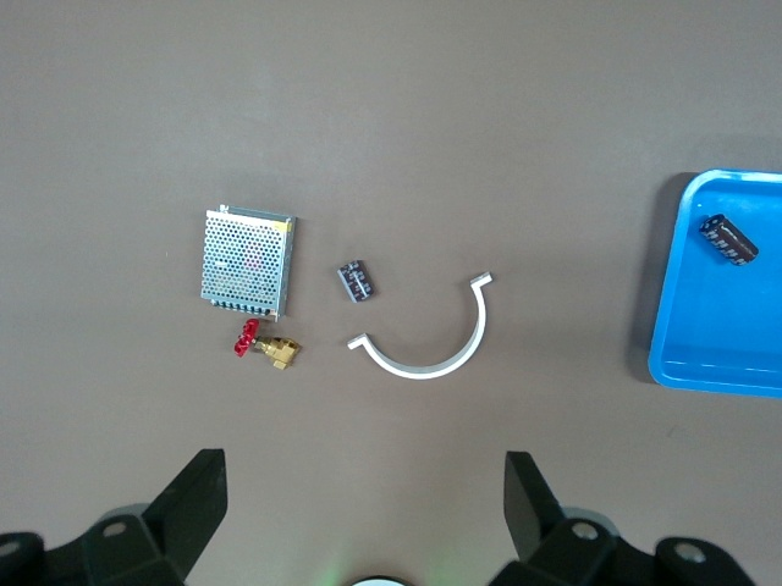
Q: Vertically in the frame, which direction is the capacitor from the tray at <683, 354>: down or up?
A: Up.
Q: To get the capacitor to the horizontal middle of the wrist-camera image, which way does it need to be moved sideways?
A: Left.
